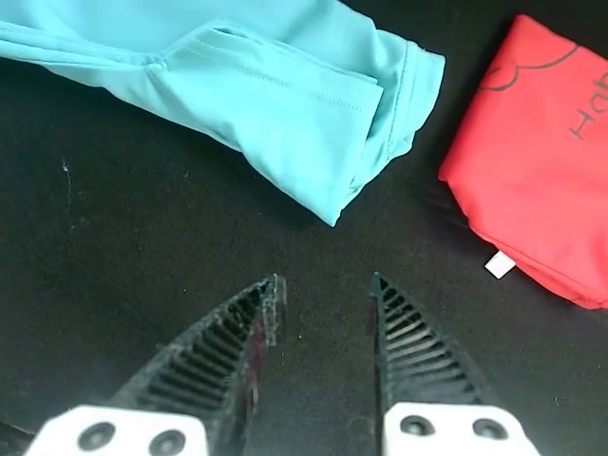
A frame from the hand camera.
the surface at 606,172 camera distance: 29 centimeters.
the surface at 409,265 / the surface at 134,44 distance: 23 centimeters.
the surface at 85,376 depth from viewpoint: 27 centimeters.
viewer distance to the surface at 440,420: 8 centimeters.
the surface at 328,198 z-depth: 26 centimeters.
